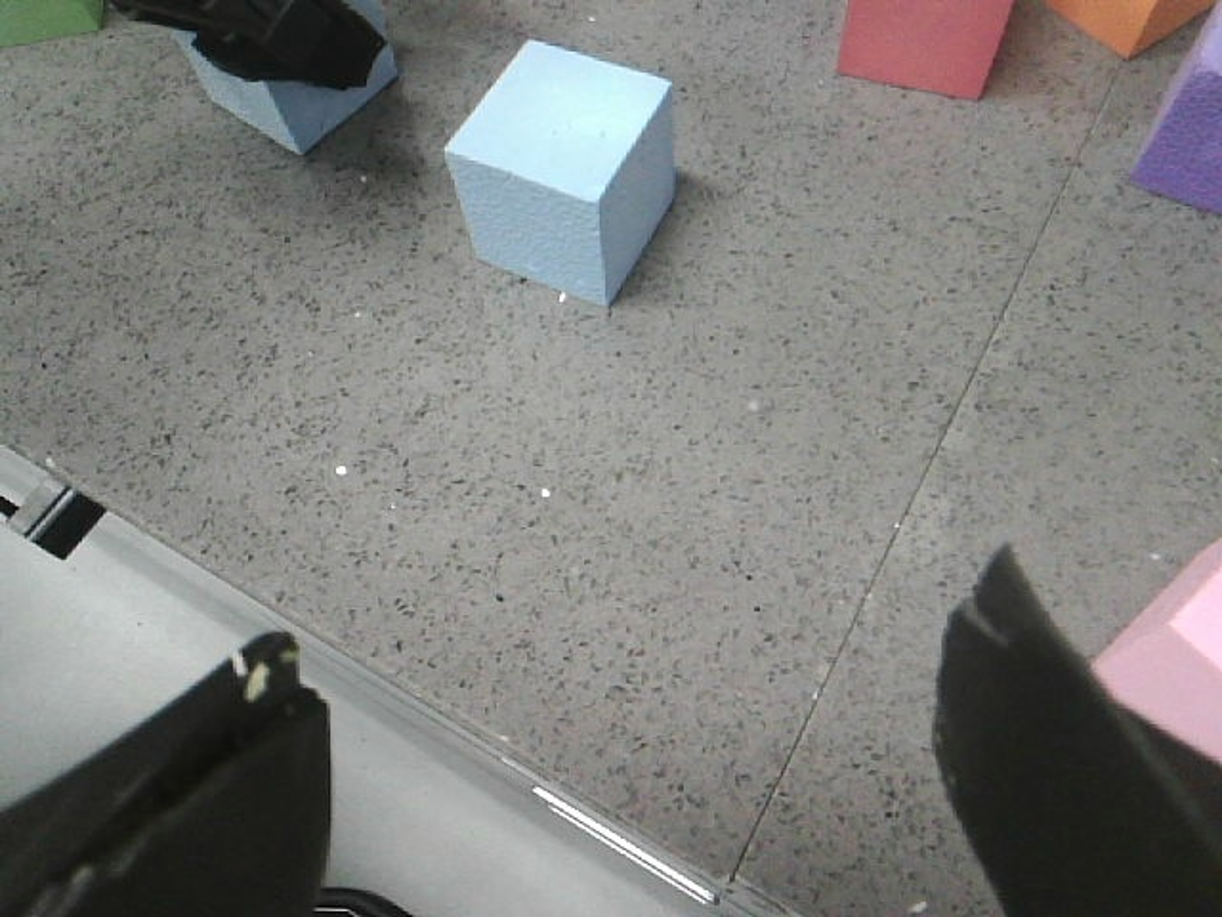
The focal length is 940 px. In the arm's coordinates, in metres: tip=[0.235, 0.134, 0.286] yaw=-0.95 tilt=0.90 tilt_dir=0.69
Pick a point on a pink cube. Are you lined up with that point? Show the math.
Pink cube: at (1159, 667)
Where the gripper would land, going straight down: (679, 866)
Gap right in the picture: about 0.126 m
Gap up in the picture: about 0.040 m
Picture right, in the arm's axes = (cos(yaw), sin(yaw)) = (cos(-0.95), sin(-0.95)) = (0.582, -0.813)
Picture up, in the arm's axes = (-sin(yaw), cos(yaw)) = (0.813, 0.582)
Move = gap right * picture right + gap up * picture up = 0.126 * (0.582, -0.813) + 0.040 * (0.813, 0.582) = (0.106, -0.079) m
Target = tip + move = (0.235, 0.134) + (0.106, -0.079) = (0.341, 0.055) m
Length of the move = sqrt(0.106^2 + (-0.079)^2) = 0.132 m
Lined up (within 0.02 m)? 0.132 >= 0.02, so no
